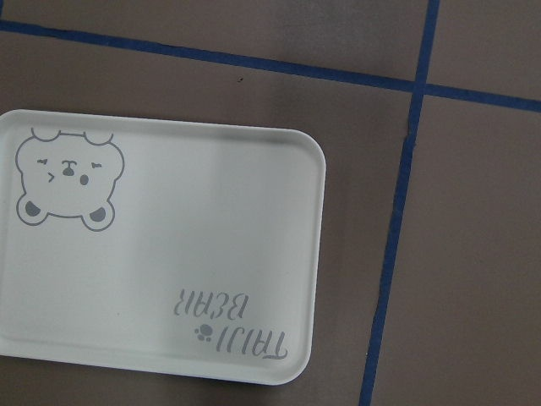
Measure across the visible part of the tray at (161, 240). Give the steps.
Physical span ≈ 22.6 cm
Opposite edges: (145, 370), (164, 121)
Span in the image = √((164 - 145)² + (370 - 121)²) = 250 px
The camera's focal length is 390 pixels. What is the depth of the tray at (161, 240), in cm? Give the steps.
Distance from the camera = focal length × physical span / span in the image = 390 × 22.6 / 250 = 35.3 cm
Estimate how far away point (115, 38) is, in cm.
36.3
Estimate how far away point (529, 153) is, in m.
0.345
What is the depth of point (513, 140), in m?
0.346
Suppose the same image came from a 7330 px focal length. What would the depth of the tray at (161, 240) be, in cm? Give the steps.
Distance from the camera = focal length × physical span / span in the image = 7330 × 22.6 / 250 = 662.6 cm
